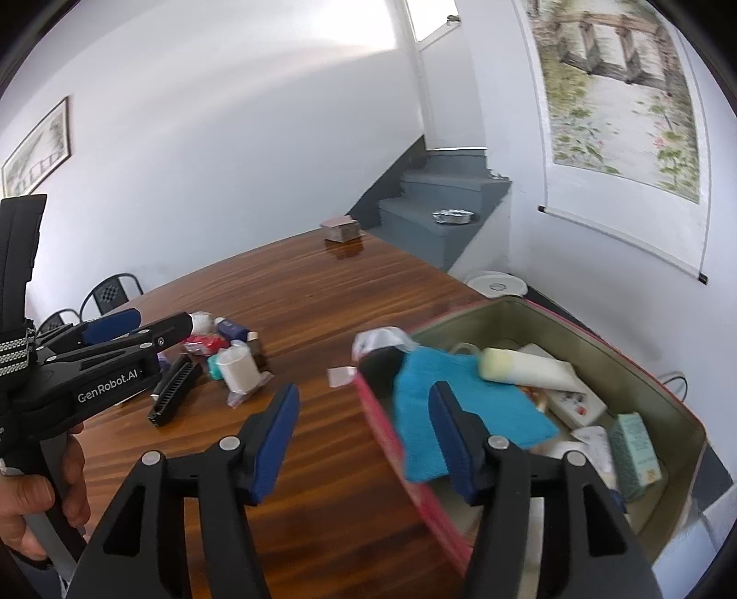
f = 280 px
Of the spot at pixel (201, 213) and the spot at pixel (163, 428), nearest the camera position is the spot at pixel (163, 428).
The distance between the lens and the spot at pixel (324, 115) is 159 cm.
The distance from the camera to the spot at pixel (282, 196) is 178 cm.
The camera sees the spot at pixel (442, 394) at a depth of 10 cm.
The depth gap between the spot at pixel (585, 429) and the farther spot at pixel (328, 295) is 31 cm.
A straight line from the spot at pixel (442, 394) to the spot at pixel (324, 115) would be 206 cm long.
